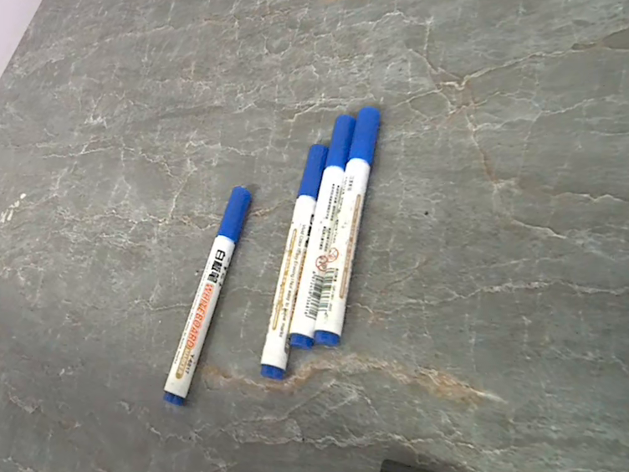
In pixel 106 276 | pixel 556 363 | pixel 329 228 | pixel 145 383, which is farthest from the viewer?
pixel 106 276

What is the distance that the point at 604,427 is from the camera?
10.22 inches

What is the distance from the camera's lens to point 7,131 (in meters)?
0.549

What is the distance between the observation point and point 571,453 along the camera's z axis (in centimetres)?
25.9

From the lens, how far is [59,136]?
1.655 feet

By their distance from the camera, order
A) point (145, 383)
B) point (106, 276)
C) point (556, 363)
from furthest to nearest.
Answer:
point (106, 276) → point (145, 383) → point (556, 363)

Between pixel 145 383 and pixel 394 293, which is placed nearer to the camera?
pixel 394 293

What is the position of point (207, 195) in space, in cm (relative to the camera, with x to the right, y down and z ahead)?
(-7.9, -2.7, 39.7)

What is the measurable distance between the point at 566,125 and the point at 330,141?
0.127 meters

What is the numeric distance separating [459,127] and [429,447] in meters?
0.163

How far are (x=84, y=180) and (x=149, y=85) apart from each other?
9.5cm

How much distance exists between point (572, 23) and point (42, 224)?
1.330ft

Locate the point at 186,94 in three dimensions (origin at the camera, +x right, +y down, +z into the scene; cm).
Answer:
(-10.6, -10.8, 44.8)

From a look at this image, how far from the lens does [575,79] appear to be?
0.325 metres

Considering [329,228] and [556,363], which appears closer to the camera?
[556,363]

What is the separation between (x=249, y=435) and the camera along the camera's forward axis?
1.030 feet

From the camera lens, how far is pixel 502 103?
13.17 inches

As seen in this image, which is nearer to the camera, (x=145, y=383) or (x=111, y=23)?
(x=145, y=383)

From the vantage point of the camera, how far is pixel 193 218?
0.393 meters

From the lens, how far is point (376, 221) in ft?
1.100

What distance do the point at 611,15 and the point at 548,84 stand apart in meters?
0.044

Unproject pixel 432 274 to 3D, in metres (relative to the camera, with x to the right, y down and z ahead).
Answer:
(0.057, 0.019, 0.312)

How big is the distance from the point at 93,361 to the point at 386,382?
0.210m
